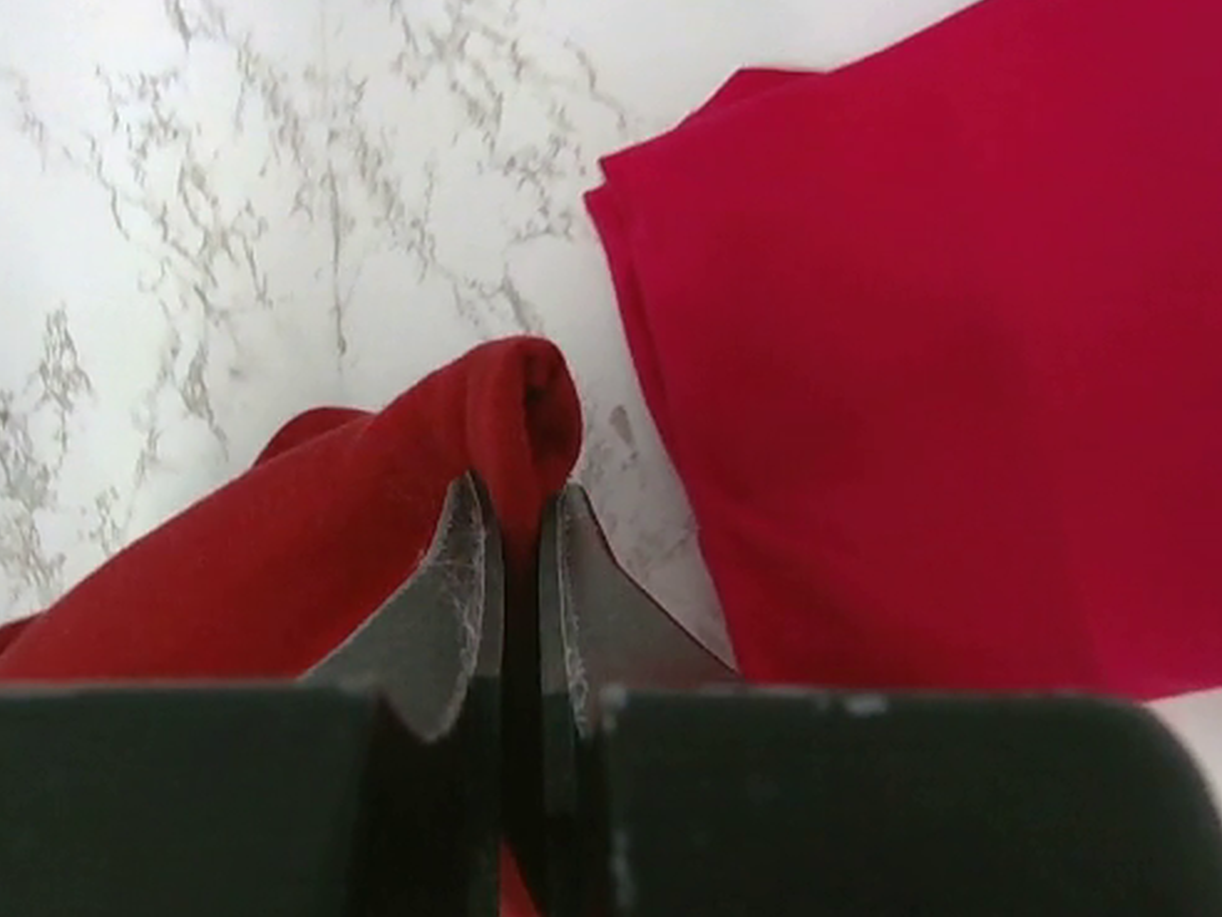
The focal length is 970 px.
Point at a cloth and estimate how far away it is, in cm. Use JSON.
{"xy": [979, 296], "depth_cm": 28.4}
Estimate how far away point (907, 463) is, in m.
0.283
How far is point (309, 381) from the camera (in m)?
0.390
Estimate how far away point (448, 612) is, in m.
0.094
